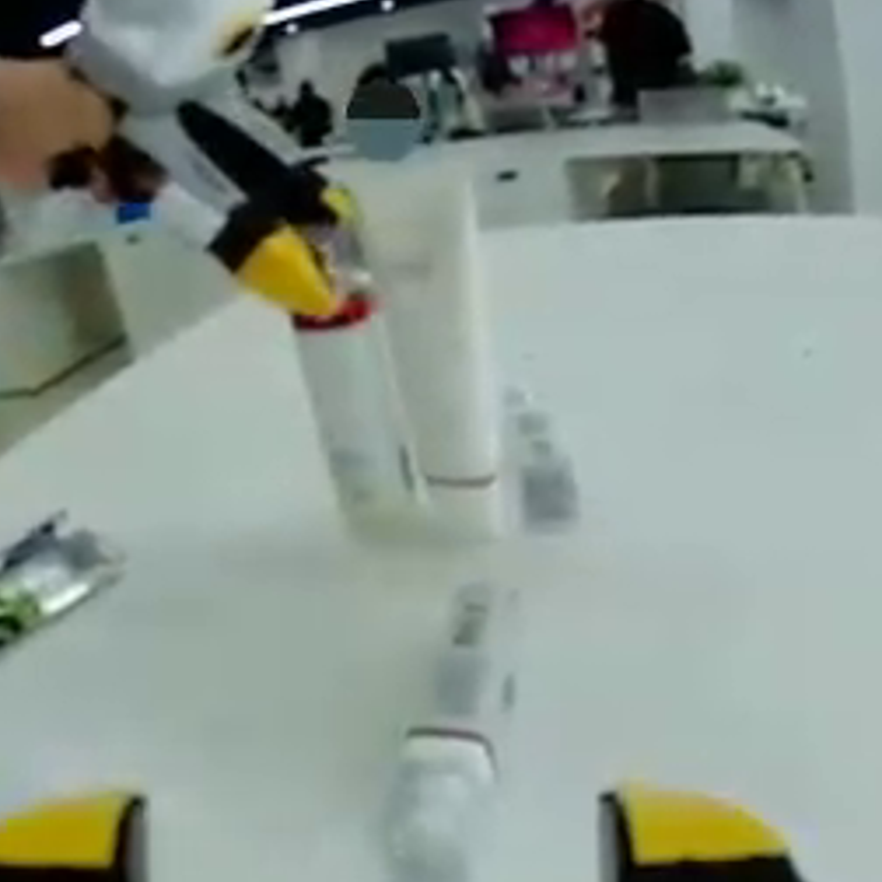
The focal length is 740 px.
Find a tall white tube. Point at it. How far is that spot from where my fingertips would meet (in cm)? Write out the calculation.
Where the fingertips would meet: pixel (437, 773), depth ≈ 12.8 cm
Tall white tube: pixel (421, 211), depth ≈ 30.6 cm
Ahead = object depth - fingertip depth = 30.6 - 12.8 = 17.8 cm
Right of the fingertips ≈ 0.9 cm
Down from the fingertips ≈ -17.0 cm
Total distance = sqrt(ahead^2 + right^2 + down^2) = sqrt(17.8^2 + 0.9^2 + (-17.0)^2) = 24.6 cm
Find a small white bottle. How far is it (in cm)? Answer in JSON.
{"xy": [446, 782], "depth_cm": 21.4}
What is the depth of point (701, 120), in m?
2.964
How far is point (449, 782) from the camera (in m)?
0.214
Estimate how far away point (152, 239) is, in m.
2.762
